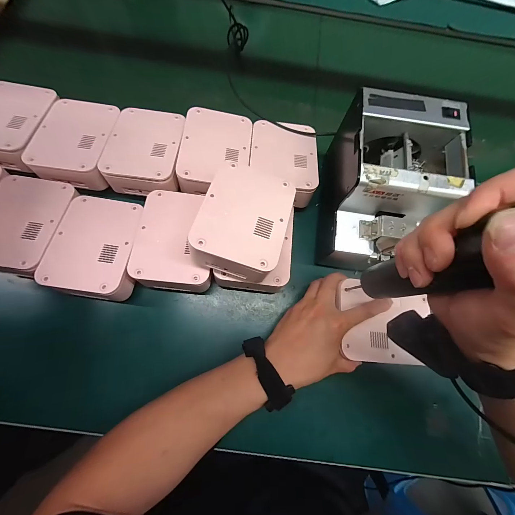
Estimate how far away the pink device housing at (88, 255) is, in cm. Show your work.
Opposite edges: (35, 270), (134, 287)
Real span ≈ 13.1 cm
Span in pixels = √((134 − 35)² + (287 − 270)²) = 100 px
Focal length ≈ 250 px
Depth = focal length × real span / span in pixels = 250 × 13.1 / 100 = 32.8 cm
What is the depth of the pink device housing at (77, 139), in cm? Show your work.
Opposite edges: (22, 161), (100, 173)
Real span ≈ 11.4 cm
Span in pixels = √((100 − 22)² + (173 − 161)²) = 79 px
Depth = focal length × real span / span in pixels = 250 × 11.4 / 79 = 36.1 cm
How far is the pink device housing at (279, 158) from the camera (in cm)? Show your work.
Opposite edges: (295, 124), (295, 208)
Real span ≈ 13.0 cm
Span in pixels = 208 − 124 = 84 px
Depth = focal length × real span / span in pixels = 250 × 13.0 / 84 = 38.7 cm
